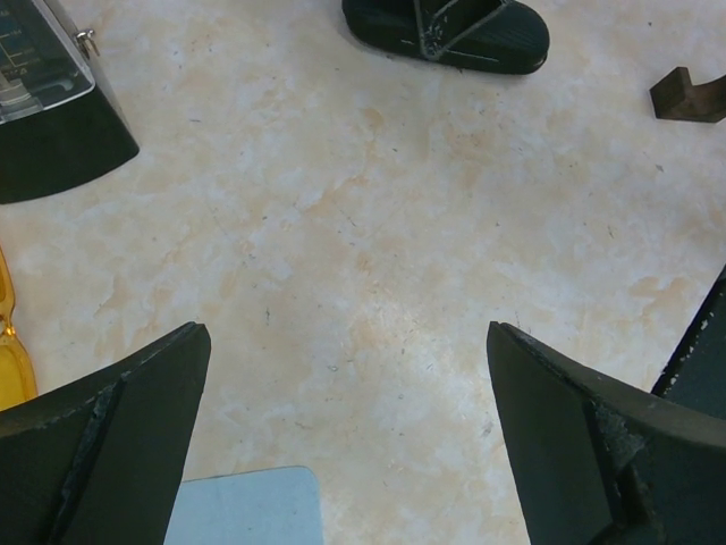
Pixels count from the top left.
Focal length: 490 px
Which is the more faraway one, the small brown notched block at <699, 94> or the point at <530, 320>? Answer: small brown notched block at <699, 94>
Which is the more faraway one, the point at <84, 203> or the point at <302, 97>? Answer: point at <302, 97>
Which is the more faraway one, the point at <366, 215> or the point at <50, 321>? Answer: point at <366, 215>
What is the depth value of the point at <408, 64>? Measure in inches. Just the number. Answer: 15.1
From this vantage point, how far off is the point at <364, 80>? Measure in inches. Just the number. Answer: 14.6
